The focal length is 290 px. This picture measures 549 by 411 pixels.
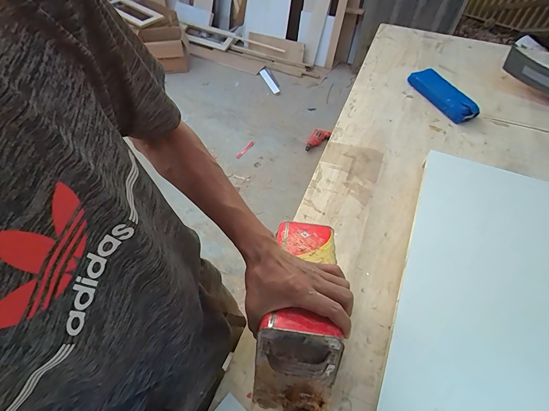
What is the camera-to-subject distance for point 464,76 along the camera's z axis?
43.60 inches

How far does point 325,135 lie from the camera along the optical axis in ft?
6.412

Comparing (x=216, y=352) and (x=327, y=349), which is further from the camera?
(x=216, y=352)

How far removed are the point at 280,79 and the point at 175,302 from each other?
2.387 metres

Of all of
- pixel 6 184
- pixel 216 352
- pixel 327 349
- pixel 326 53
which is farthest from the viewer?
pixel 326 53

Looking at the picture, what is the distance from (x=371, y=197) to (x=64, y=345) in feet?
2.387

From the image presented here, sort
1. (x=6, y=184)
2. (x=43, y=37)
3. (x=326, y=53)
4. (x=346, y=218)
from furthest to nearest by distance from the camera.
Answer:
(x=326, y=53) > (x=346, y=218) > (x=43, y=37) > (x=6, y=184)

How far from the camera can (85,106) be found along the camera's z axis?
206 mm

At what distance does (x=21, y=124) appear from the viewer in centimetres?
15.8

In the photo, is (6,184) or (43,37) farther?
(43,37)

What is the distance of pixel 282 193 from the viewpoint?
5.974 ft

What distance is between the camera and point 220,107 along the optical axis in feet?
7.584

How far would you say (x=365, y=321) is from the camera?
0.599 m

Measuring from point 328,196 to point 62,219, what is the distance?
2.174 ft

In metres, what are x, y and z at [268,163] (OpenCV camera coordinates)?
(-0.038, -0.277, 1.919)

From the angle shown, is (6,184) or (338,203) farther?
(338,203)

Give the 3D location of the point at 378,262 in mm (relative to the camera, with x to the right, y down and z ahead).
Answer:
(237, 130, 668)

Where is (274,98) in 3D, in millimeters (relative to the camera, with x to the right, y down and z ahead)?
(-2, -863, 2366)

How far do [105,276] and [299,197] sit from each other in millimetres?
1594

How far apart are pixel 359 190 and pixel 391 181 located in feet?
0.343

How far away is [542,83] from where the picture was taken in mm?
1075

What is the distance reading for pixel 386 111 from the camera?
41.45 inches

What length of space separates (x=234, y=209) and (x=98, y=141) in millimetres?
205
